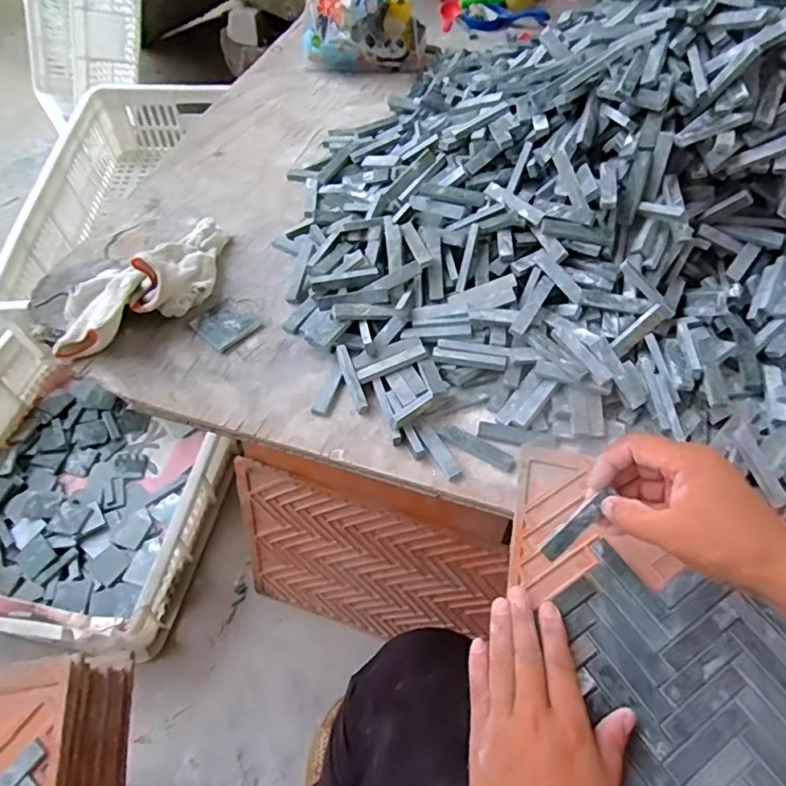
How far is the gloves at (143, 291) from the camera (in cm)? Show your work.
Edge pixels: (55, 342), (220, 255)
Physical span: about 16.5 cm
Span in pixels = sqrt((220 - 55)^2 + (342 - 255)^2) = 187 px
Focal length: about 570 px
Distance from the camera = focal length * physical span / span in pixels = 570 * 16.5 / 187 = 50.3 cm
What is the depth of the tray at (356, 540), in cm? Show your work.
Edge pixels: (240, 506), (506, 587)
Physical span: about 33.3 cm
Span in pixels = sqrt((506 - 240)^2 + (587 - 506)^2) = 278 px
Distance from the camera = focal length * physical span / span in pixels = 570 * 33.3 / 278 = 68.3 cm
